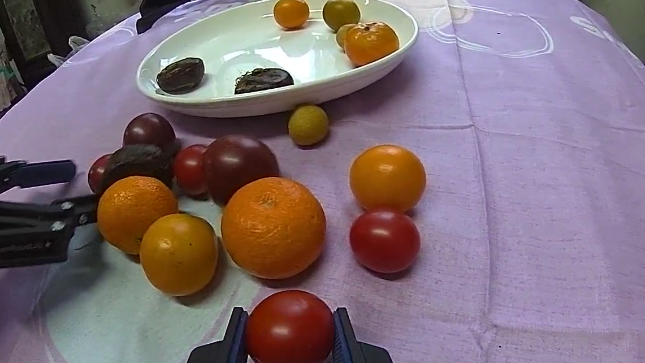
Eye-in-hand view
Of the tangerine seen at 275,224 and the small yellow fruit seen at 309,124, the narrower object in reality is the small yellow fruit.
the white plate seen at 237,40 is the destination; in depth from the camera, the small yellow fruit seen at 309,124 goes farther
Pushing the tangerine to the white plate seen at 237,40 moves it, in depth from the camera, farther
